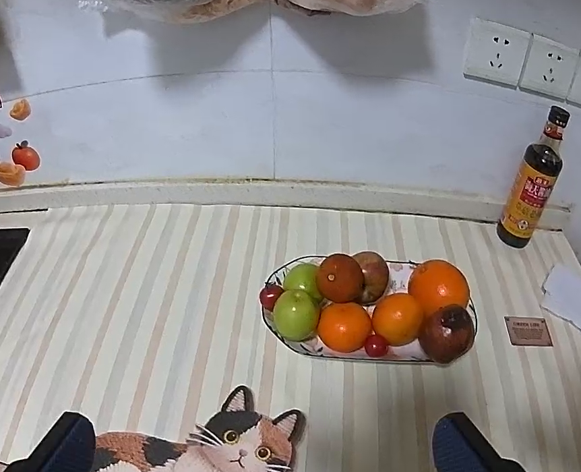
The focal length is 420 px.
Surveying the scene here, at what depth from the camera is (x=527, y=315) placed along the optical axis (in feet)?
1.74

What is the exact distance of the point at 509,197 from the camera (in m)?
0.61

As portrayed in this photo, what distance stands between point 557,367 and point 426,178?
0.35 meters

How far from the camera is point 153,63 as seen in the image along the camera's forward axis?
52.6 centimetres

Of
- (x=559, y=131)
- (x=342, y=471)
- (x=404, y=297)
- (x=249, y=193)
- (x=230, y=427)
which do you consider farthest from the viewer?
(x=249, y=193)

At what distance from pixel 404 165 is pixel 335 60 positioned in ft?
0.67

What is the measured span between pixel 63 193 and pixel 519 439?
2.654 feet

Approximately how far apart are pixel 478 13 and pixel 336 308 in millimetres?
431

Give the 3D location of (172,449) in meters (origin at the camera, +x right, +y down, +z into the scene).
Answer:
(-0.125, 0.226, 0.387)

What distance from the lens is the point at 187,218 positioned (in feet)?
2.17

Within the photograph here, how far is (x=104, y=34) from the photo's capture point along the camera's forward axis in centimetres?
49.0

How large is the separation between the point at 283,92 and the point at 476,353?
1.434 feet

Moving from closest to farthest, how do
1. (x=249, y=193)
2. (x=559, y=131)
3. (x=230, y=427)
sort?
(x=230, y=427) < (x=559, y=131) < (x=249, y=193)

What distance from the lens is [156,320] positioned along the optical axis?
51.3cm

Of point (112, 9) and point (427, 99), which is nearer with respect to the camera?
point (112, 9)

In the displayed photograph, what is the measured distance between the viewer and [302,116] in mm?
587

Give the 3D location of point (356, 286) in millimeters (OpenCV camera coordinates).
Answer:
(75, 56, 462)

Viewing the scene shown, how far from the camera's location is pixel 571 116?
0.53m

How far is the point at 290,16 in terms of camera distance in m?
0.48

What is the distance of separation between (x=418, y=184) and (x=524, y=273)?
8.93 inches

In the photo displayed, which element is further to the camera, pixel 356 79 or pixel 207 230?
pixel 207 230

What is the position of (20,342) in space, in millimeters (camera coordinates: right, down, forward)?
(-377, 137, 475)

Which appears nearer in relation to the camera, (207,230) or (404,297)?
(404,297)
